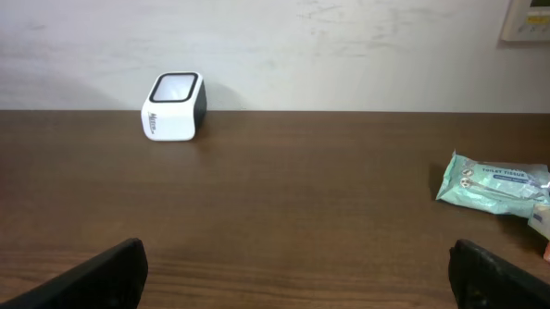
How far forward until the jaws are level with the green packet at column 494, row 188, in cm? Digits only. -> 21.9
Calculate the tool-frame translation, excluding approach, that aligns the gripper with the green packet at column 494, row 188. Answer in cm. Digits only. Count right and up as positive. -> (22.8, -11.4)
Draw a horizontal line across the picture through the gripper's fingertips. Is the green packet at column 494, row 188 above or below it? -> above
